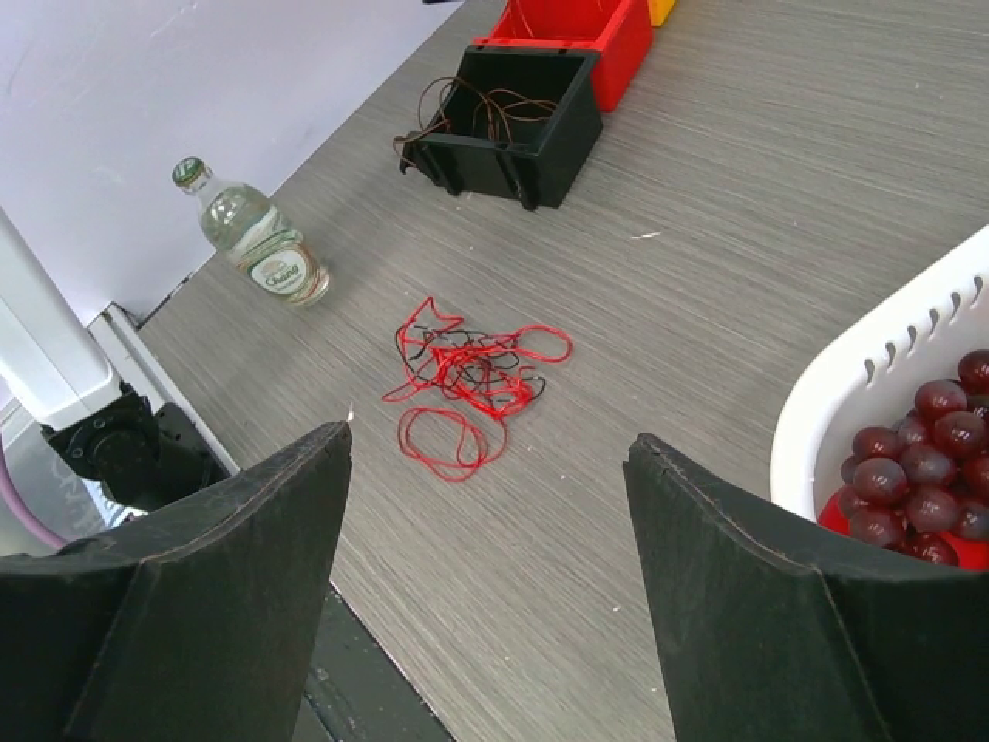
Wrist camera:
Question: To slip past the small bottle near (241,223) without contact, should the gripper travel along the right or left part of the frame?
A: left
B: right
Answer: B

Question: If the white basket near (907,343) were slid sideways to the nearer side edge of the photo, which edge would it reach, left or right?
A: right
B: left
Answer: A

